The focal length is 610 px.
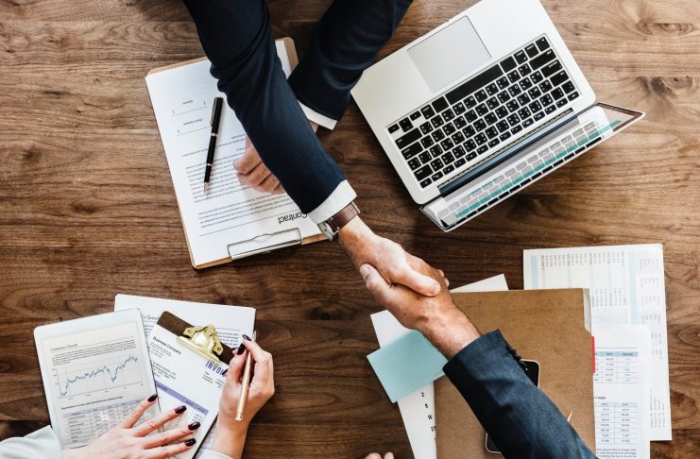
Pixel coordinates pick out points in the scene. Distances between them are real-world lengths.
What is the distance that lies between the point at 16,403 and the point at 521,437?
40.6 inches

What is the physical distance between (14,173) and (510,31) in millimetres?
1065

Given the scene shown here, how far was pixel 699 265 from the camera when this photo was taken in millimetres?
1268

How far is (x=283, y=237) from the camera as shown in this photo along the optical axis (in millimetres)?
1253

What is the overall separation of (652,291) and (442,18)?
2.34ft

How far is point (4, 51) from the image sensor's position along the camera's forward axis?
128 centimetres

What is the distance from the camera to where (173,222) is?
1.28 metres

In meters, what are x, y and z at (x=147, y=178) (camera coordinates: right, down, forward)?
(-0.43, -0.11, 1.28)

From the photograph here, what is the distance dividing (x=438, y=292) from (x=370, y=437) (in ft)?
1.25

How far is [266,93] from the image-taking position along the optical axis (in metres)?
1.06

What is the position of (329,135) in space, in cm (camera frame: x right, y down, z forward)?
(-4, -20, 127)

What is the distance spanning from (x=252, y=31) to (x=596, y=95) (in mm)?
719

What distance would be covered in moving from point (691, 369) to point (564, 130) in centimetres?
57

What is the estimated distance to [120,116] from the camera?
1.28 m

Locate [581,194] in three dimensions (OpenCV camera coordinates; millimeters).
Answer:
(485, -74, 1273)

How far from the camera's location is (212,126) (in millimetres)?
1257

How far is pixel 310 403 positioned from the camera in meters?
1.28

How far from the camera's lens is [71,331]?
1.28 meters
